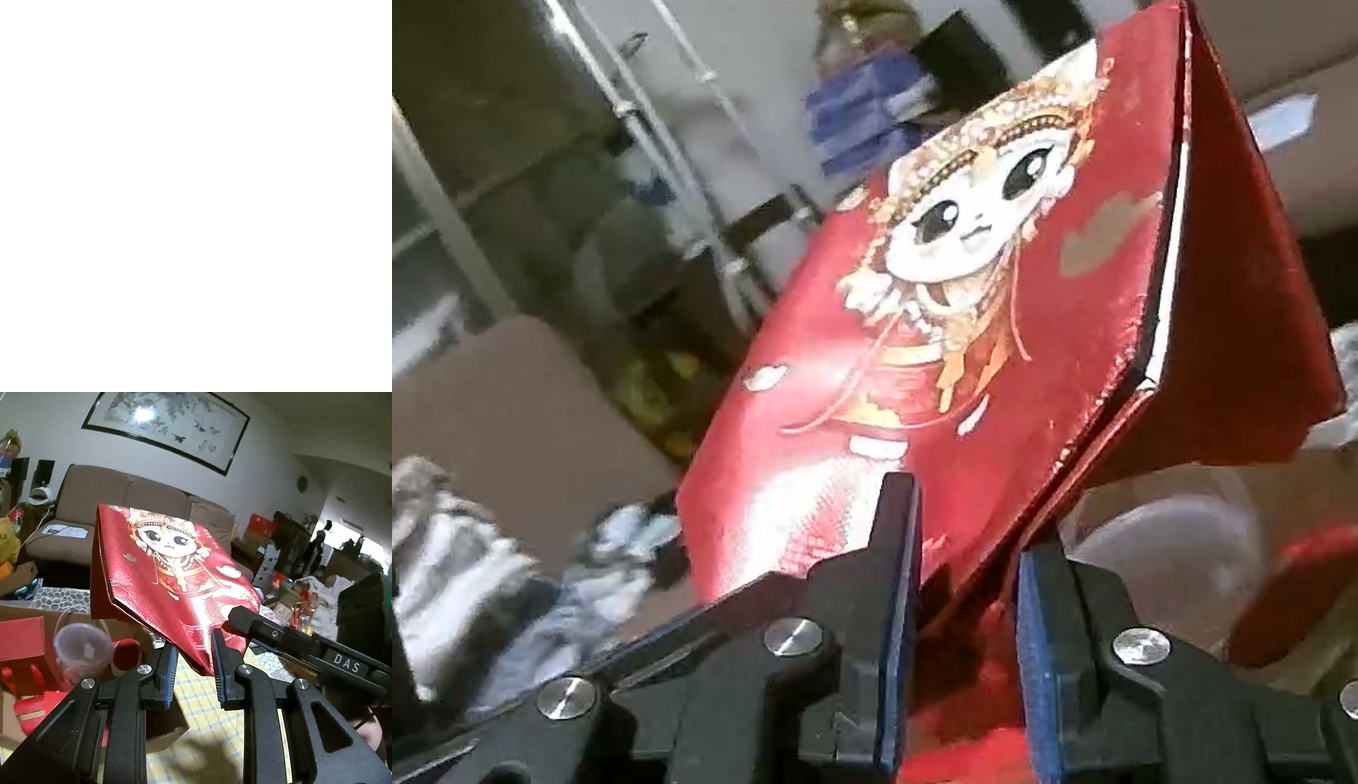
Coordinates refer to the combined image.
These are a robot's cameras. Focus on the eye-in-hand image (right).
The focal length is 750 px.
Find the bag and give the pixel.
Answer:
(981, 325)

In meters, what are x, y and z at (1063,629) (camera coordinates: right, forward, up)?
(0.022, 0.085, -0.029)

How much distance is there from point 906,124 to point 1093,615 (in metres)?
1.837

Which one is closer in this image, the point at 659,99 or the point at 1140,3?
the point at 1140,3

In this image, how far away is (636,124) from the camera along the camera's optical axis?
1.096 metres

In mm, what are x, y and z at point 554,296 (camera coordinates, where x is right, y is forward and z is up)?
(-748, 1604, 200)

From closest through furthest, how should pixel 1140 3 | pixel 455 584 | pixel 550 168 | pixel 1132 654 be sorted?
pixel 1132 654 < pixel 455 584 < pixel 1140 3 < pixel 550 168

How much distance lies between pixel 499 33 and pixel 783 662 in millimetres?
1968

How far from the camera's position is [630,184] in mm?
1403

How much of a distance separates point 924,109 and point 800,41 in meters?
0.520

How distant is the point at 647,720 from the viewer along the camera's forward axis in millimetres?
75

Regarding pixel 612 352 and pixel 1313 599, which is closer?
pixel 1313 599

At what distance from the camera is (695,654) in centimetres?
12.4

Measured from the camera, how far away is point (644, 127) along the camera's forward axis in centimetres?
116.9

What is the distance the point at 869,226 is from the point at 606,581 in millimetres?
1025

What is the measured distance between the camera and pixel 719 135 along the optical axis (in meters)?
1.794

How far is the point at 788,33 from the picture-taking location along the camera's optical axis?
77.72 inches

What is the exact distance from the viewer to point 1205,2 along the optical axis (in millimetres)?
1323
